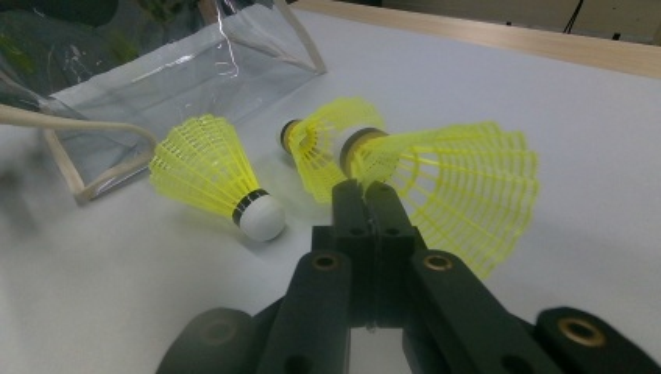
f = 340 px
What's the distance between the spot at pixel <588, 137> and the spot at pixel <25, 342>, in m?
About 0.353 meters
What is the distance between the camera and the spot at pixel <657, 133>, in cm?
About 20.9 centimeters
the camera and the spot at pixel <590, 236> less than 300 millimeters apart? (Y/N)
Y
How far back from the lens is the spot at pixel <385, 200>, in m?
About 0.103 meters
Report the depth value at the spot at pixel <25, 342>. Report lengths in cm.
About 18.2 centimeters
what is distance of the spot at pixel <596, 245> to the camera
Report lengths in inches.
About 6.5 inches
